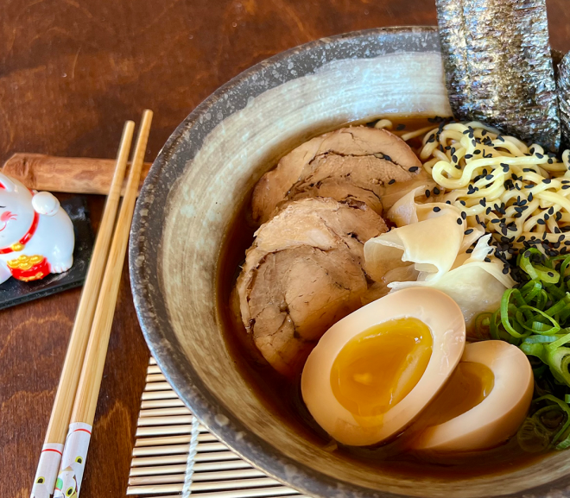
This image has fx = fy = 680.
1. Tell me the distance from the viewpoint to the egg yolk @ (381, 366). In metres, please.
Roughly 0.217 metres from the viewpoint.
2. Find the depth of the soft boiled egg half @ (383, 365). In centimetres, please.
Its depth is about 21.7 centimetres.
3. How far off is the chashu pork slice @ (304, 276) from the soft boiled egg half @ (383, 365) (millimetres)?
About 42 millimetres.
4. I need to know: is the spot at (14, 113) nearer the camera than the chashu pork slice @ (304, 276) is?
No
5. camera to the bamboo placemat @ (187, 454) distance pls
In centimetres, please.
Depth: 22.5 centimetres.
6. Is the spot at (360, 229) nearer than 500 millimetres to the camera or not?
Yes
